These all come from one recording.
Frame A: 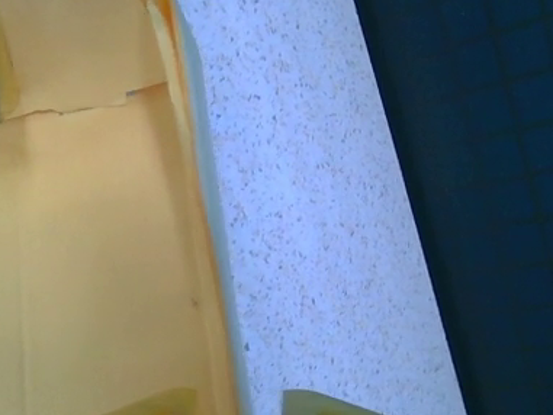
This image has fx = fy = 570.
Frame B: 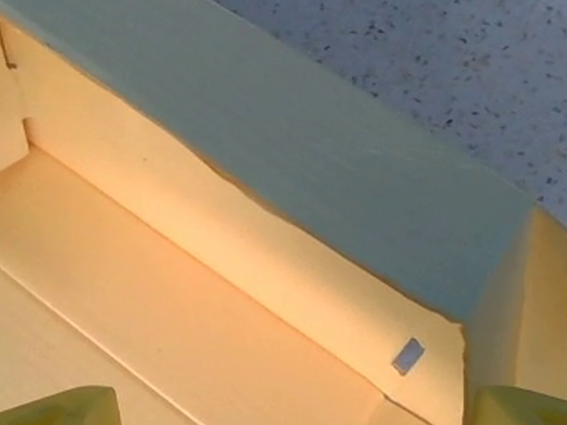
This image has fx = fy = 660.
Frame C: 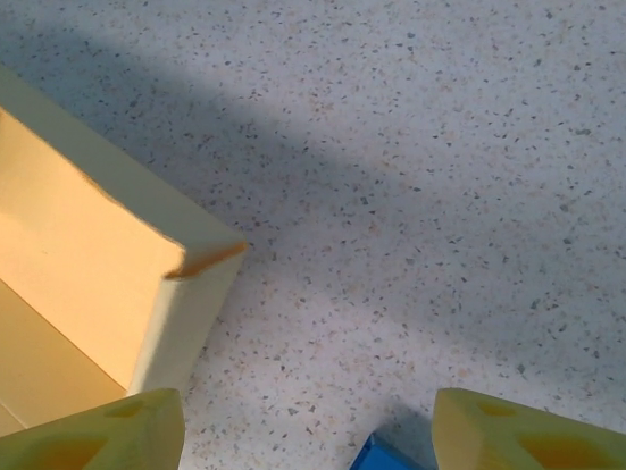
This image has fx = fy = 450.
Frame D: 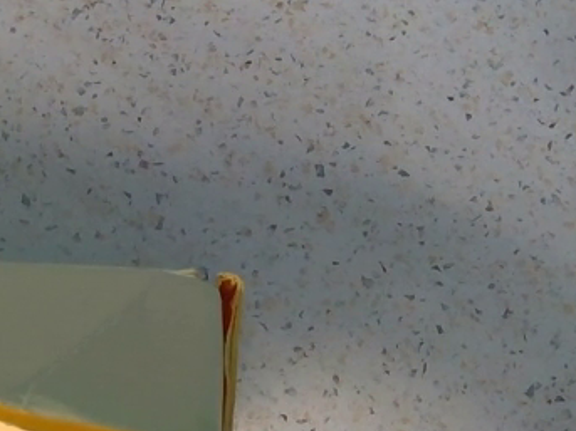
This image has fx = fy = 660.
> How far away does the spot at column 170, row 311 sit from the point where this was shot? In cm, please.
9.9
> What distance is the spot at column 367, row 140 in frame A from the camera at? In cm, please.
44.3
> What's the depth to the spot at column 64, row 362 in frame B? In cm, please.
20.2
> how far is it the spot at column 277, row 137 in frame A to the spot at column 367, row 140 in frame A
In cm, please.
12.7
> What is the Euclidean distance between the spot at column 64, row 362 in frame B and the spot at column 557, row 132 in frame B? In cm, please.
19.7
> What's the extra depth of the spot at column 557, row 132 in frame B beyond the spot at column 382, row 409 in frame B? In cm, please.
5.5
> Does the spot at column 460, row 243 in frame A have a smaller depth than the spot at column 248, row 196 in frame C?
no
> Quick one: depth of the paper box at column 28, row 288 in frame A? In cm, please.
12.9
